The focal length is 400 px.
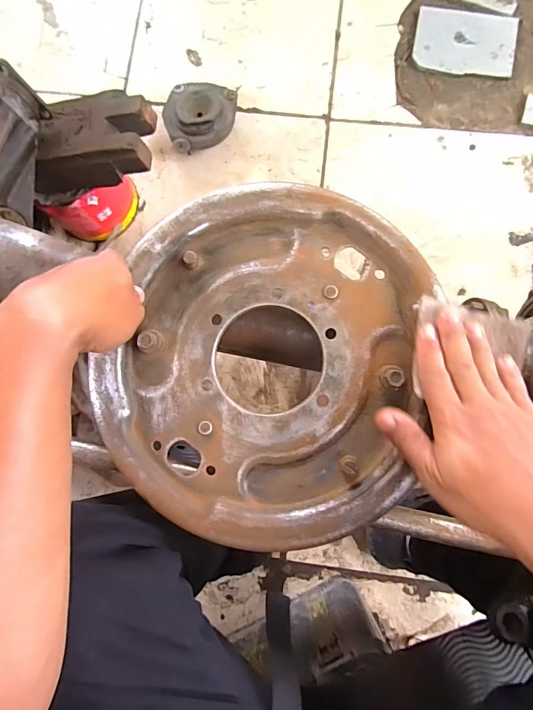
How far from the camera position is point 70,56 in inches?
31.68

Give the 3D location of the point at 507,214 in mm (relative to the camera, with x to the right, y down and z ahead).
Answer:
(436, -255, 727)

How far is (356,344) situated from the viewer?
13.40 inches

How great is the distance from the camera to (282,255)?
0.354m

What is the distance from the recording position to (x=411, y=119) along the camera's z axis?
0.759 metres

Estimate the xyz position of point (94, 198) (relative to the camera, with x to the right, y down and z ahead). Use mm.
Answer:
(-273, -248, 637)

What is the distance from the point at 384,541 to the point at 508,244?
556mm

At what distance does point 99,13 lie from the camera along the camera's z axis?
2.656ft

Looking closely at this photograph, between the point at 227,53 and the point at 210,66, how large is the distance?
0.043 meters

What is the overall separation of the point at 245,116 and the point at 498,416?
2.393ft

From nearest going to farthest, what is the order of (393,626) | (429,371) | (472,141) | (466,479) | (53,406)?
(53,406) → (466,479) → (429,371) → (393,626) → (472,141)

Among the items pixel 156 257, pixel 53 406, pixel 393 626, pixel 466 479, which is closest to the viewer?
pixel 53 406

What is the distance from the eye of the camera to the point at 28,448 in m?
0.210

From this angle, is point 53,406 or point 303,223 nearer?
point 53,406

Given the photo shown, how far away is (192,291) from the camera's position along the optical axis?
13.99 inches

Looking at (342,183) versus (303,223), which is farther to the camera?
(342,183)

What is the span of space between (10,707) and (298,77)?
3.057 feet

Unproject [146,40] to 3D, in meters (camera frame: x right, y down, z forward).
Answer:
(-0.239, -0.627, 0.800)

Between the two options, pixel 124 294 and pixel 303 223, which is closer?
pixel 124 294

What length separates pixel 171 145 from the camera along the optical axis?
0.755 m

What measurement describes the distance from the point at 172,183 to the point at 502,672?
0.850 metres

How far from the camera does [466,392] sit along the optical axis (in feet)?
0.960

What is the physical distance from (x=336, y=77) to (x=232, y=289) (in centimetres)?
65.5
